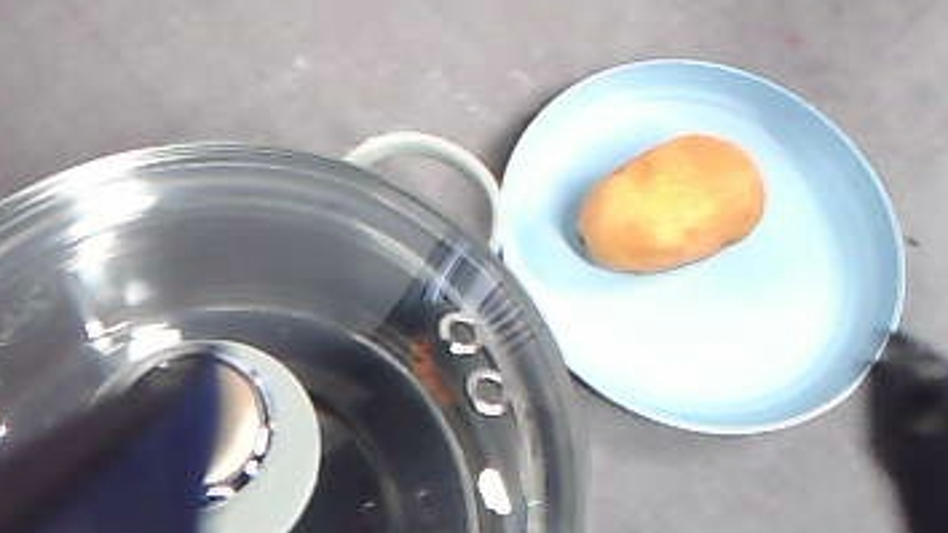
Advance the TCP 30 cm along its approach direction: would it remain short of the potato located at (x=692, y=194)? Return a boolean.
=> true
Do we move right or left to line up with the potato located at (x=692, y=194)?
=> right
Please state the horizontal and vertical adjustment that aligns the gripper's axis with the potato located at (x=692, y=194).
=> right: 6.8 cm, then down: 15.5 cm
